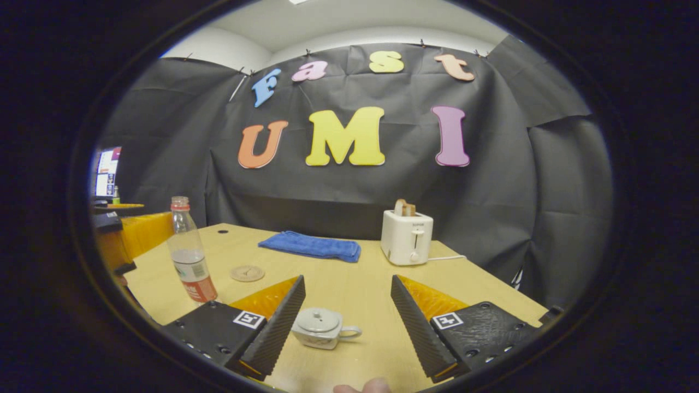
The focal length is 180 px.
Query: Could you tell me how far apart the teapot at (x=322, y=327) and point (x=405, y=91) really are? Round it.
Result: 101 cm.
Query: How far does the camera sit from the teapot at (x=322, y=327)? Round it.
Result: 16 cm.
Query: If I'm looking through this camera, how far away is point (x=491, y=181)? Round it.
Result: 59 cm.
